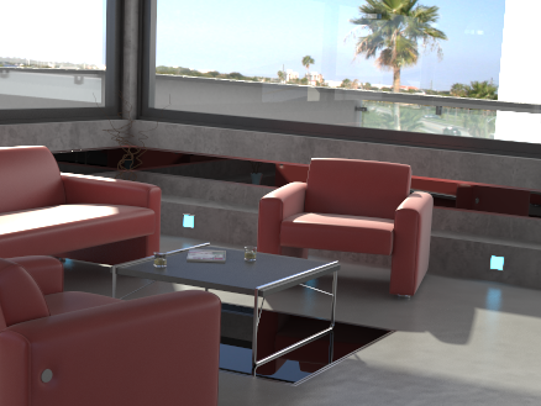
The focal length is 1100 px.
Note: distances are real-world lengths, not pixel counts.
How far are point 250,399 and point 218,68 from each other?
5380 mm

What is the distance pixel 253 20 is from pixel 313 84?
82cm

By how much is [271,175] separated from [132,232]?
7.64 ft

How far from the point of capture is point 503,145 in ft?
29.5

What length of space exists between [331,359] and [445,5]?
4.10 metres

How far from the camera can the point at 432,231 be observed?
356 inches

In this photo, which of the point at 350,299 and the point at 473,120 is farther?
the point at 473,120

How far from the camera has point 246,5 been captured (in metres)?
10.1

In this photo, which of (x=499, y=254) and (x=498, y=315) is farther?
(x=499, y=254)

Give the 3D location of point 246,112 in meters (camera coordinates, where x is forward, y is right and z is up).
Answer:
(10.19, -0.21, 0.82)

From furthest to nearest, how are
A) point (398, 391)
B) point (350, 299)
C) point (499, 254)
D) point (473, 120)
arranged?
point (473, 120) > point (499, 254) > point (350, 299) > point (398, 391)

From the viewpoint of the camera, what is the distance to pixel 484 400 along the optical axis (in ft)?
18.0

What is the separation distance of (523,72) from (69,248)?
3995mm

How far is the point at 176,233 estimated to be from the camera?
10.00 metres

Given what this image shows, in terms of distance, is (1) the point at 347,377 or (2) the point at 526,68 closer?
(1) the point at 347,377

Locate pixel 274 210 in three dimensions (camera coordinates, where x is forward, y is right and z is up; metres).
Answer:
(7.89, 0.03, -0.05)

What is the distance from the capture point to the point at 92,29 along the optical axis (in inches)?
402

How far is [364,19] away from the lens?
9.55m

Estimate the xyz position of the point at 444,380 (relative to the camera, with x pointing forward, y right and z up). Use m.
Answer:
(5.82, 0.94, -0.96)

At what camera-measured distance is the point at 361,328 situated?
6895 millimetres

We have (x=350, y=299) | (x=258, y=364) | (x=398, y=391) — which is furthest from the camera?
(x=350, y=299)

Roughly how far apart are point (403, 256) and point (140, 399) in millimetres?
3675

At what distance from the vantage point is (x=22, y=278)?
4.09 meters
